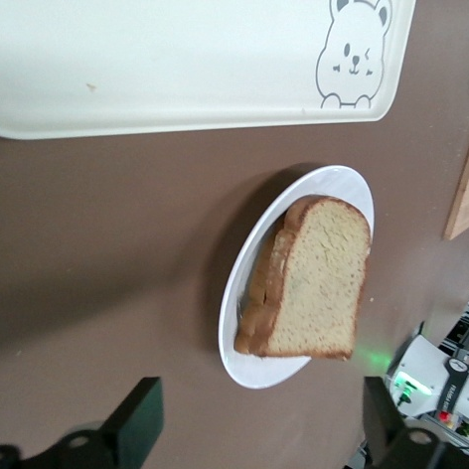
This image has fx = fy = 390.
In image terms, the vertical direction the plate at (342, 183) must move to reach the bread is down.
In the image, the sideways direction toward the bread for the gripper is right.
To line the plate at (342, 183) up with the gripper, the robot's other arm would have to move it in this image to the left.
